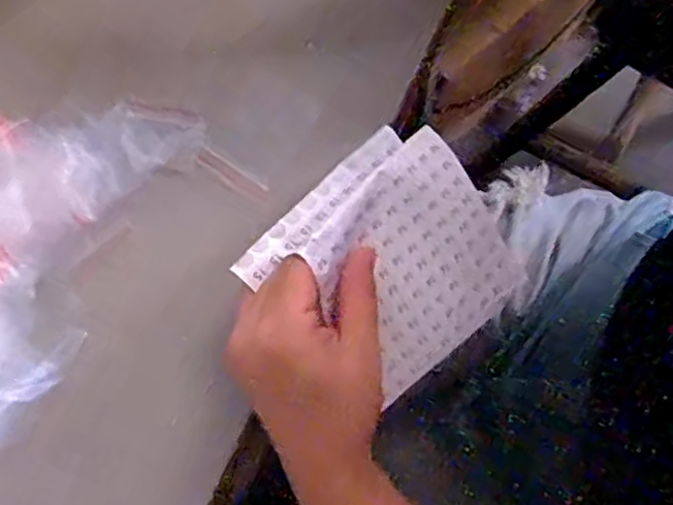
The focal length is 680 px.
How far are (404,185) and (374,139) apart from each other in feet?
0.120

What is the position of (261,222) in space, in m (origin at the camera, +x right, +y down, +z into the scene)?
(-0.044, -0.018, 0.402)

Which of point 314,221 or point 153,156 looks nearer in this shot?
point 314,221

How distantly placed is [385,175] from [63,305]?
0.198 metres

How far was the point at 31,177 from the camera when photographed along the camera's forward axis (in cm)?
40.3

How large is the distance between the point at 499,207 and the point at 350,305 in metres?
0.247

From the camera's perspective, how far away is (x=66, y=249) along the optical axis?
1.300 ft

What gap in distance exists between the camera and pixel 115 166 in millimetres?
405

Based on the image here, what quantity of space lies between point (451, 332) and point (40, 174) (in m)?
0.260

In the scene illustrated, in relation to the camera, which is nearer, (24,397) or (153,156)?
(24,397)

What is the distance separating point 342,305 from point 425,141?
4.42 inches

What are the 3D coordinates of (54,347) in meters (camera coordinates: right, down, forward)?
(-0.158, 0.053, 0.381)

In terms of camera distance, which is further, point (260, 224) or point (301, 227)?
point (260, 224)

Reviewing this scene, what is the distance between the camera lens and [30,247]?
1.294 ft

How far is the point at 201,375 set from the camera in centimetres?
39.1

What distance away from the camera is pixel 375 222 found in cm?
36.5

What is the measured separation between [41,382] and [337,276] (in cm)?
17.6

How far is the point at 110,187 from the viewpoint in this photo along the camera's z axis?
15.91 inches

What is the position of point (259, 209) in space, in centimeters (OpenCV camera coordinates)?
(-4.6, -2.6, 40.4)

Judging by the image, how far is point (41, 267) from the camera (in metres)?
0.392

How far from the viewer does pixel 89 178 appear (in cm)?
40.4
